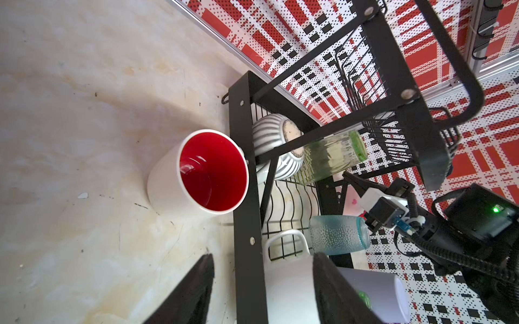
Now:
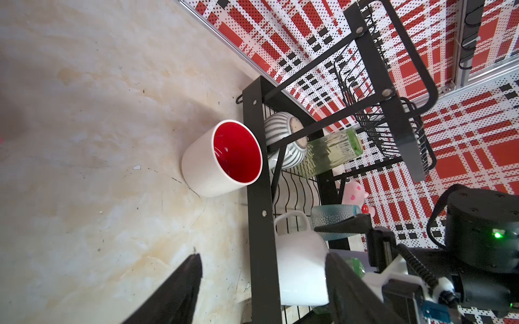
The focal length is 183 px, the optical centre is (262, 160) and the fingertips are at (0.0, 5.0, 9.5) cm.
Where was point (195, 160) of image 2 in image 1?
[165, 180]
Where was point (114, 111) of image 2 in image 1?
[50, 123]
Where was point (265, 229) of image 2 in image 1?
[254, 258]
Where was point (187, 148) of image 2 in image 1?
[156, 164]
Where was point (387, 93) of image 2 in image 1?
[409, 95]
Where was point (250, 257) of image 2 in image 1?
[236, 291]
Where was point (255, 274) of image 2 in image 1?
[240, 312]
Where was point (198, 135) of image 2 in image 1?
[171, 146]
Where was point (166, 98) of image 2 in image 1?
[128, 102]
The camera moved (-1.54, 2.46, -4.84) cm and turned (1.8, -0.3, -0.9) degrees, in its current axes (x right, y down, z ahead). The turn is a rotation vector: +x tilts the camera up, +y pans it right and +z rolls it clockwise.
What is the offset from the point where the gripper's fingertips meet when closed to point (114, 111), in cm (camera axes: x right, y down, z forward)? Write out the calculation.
Same point in image 1: (50, 123)
Lens distortion: small
Corrected for the turn = (50, 123) rotated by (-1.8, 0.3, 0.9) degrees = (54, 126)
Parallax in x = 54 - 114 = -60 px
Pixels from centre = 54 - 262 = -208 px
Depth = (focal length * move right - pixels from centre * move ahead) / parallax = (183 * (-1.54) - (-208) * (-4.84)) / (-60) = (-281.82 - 1006.72) / (-60) = -1288.54 / (-60) = 21.5 cm
Right of the camera ~ -17.4 cm
Down from the camera ~ -5.4 cm
Offset = (right, down, depth) - fingertips = (-17.4, -5.4, 21.5) - (0.0, 5.0, 9.5) = (-17.4, -10.4, 12.0) cm
Would the fingertips close on that exact spot? no
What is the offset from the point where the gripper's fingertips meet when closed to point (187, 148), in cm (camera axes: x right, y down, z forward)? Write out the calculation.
Same point in image 1: (156, 164)
Lens distortion: small
Corrected for the turn = (156, 164) rotated by (-1.8, 0.3, 0.9) degrees = (157, 168)
Parallax in x = 157 - 187 = -30 px
Pixels from centre = 157 - 262 = -105 px
Depth = (focal length * move right - pixels from centre * move ahead) / parallax = (183 * (-1.54) - (-105) * (-4.84)) / (-30) = (-281.82 - 508.2) / (-30) = -790.02 / (-30) = 26.3 cm
Right of the camera = (x - centre x) * depth / focal length = (187 - 262) * 26.3 / 183 = -10.8 cm
Down from the camera = (y - centre y) * depth / focal length = (148 - 160) * 26.3 / 183 = -1.7 cm
Offset = (right, down, depth) - fingertips = (-10.8, -1.7, 26.3) - (0.0, 5.0, 9.5) = (-10.8, -6.7, 16.8) cm
Would the fingertips close on that exact spot? no
